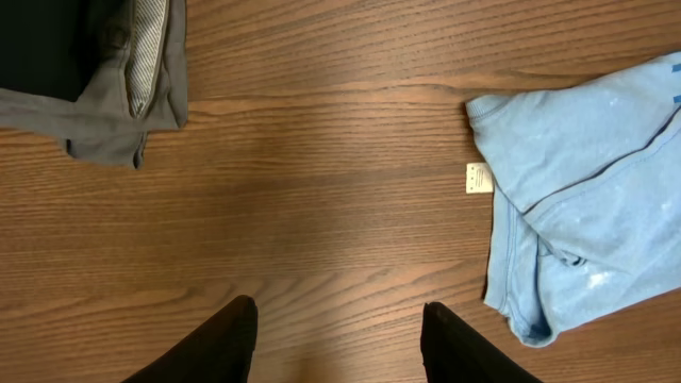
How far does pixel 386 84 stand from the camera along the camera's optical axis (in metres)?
0.281

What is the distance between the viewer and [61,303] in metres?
0.314

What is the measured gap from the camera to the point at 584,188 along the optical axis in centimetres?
30.0

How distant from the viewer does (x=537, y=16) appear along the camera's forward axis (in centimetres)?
27.2

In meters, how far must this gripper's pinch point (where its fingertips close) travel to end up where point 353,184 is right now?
0.208

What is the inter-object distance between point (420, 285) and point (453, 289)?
32 millimetres

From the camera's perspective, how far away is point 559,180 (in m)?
0.297

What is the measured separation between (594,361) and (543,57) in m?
0.304

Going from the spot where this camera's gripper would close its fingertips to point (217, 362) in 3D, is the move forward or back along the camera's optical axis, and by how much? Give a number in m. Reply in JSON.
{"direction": "back", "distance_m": 0.027}

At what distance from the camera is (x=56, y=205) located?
0.294 m

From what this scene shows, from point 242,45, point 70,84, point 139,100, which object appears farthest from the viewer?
point 242,45

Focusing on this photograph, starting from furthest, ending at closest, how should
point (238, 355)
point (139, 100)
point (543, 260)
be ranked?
1. point (543, 260)
2. point (139, 100)
3. point (238, 355)

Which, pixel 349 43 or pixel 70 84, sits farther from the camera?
pixel 349 43

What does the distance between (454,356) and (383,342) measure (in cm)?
28.7

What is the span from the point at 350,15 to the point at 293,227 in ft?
0.590

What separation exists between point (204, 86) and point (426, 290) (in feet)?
0.864

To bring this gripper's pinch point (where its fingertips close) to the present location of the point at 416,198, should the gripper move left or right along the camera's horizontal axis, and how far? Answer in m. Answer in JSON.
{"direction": "right", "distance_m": 0.066}

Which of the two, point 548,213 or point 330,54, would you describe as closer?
point 330,54

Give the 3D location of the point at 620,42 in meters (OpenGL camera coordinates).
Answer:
(0.227, 0.123, -0.279)

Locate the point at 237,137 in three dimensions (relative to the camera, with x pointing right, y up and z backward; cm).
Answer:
(-8.6, 4.5, -28.7)

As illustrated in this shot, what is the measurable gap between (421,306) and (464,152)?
149mm

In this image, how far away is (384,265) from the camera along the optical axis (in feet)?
1.038

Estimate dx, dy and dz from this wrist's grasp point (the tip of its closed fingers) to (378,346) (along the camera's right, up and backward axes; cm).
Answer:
(3.6, -11.6, -24.0)

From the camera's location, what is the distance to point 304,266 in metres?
0.314

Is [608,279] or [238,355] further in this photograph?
[608,279]

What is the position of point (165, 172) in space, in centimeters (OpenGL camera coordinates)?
(-14.9, 1.7, -29.1)

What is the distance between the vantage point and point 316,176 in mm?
296
